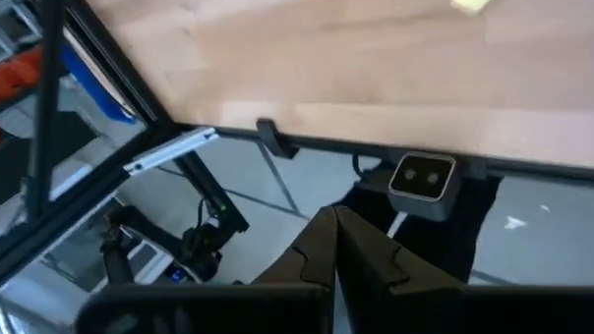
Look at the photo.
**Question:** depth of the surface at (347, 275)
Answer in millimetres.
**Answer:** 82 millimetres

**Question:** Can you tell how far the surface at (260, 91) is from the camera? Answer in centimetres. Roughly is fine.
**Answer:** 34 centimetres

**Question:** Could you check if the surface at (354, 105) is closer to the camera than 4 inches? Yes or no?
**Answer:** no

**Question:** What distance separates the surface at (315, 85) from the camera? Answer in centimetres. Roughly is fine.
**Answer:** 29 centimetres

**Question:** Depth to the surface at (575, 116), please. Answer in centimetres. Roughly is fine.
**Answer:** 18 centimetres

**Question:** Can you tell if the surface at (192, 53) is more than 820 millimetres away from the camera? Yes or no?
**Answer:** no

